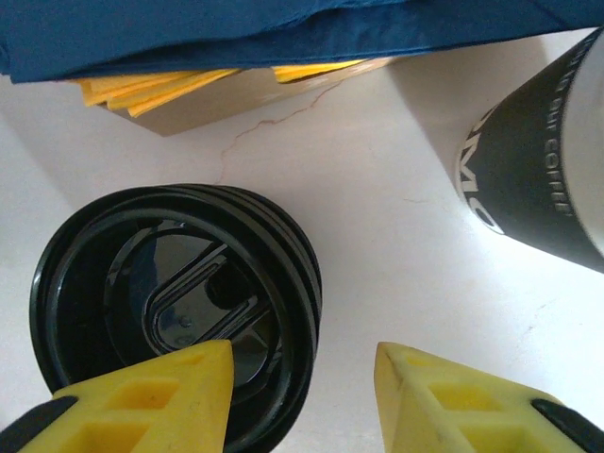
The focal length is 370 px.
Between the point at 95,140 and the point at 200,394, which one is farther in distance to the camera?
the point at 95,140

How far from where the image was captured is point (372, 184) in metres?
0.18

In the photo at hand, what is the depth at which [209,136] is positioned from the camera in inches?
7.13

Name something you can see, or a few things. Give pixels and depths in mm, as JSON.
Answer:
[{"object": "dark lettered cup", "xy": [538, 170], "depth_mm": 102}]

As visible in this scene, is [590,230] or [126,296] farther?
[126,296]

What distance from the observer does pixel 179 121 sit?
162 mm

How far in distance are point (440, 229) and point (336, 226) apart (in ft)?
0.17

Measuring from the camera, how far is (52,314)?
0.11 m

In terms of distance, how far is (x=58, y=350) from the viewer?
0.12 m

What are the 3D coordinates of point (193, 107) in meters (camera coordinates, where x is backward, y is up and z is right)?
(-0.147, 0.047, -0.042)

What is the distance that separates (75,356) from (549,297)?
0.676 feet

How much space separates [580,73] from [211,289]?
116mm

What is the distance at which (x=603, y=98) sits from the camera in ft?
0.26

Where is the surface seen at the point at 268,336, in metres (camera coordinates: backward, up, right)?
(-0.119, -0.035, -0.010)

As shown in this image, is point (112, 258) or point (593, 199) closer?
point (593, 199)

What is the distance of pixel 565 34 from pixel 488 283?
123 mm

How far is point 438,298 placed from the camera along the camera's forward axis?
183 mm

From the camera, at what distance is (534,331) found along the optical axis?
0.600 ft
